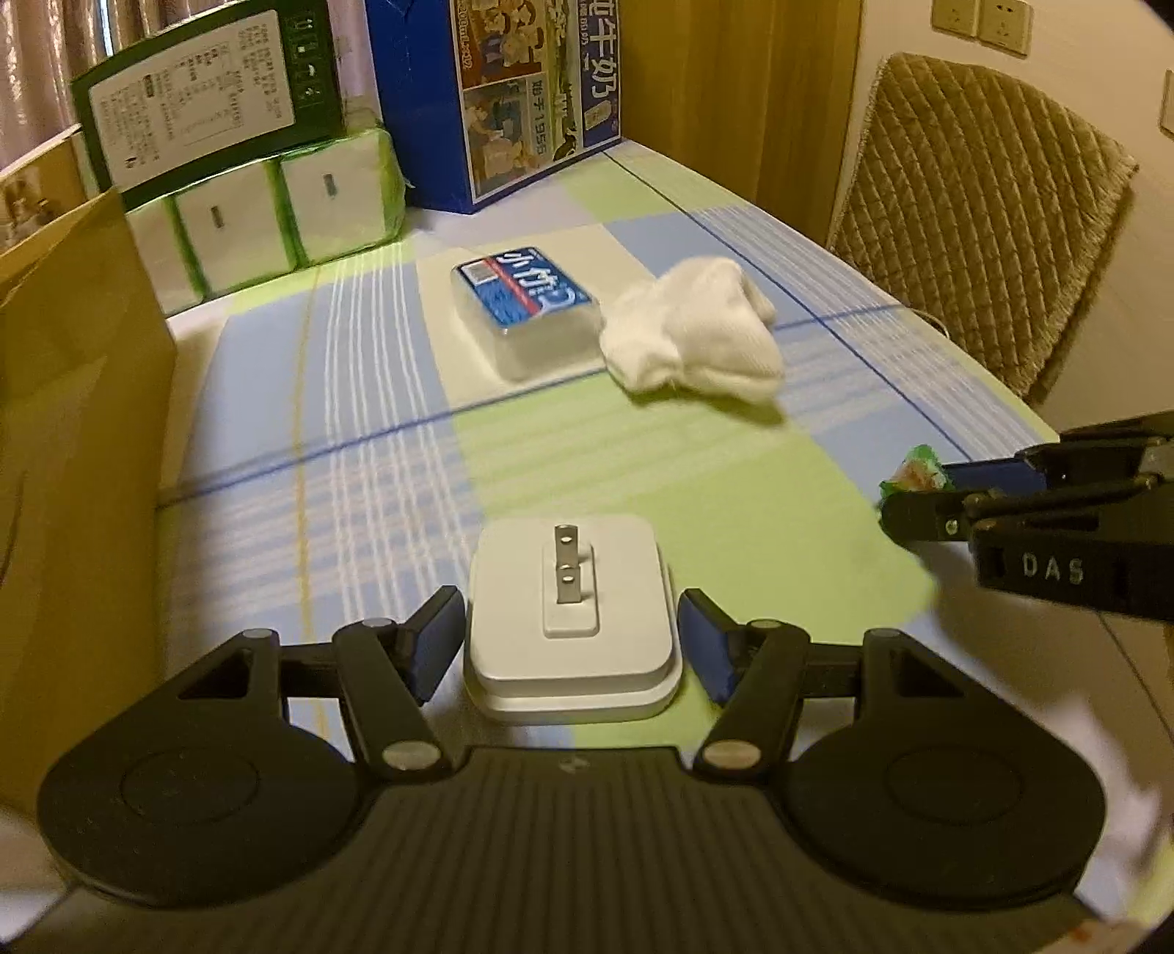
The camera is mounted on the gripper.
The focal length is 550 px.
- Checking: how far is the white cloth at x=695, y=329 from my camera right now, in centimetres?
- The white cloth at x=695, y=329 sits about 22.2 cm away.
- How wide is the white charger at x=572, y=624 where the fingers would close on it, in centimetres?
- Looks like 5.4 cm.
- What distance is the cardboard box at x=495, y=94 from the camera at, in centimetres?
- It's 37.2 cm away.
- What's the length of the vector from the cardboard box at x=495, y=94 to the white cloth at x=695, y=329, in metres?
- It comes to 0.312 m.
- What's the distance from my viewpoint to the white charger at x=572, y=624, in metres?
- About 0.135 m.
